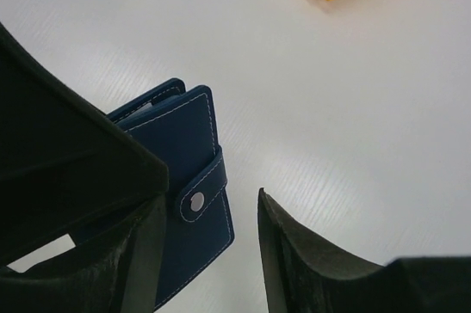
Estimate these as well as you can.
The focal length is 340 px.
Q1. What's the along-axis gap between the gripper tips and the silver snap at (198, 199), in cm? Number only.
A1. 0.9

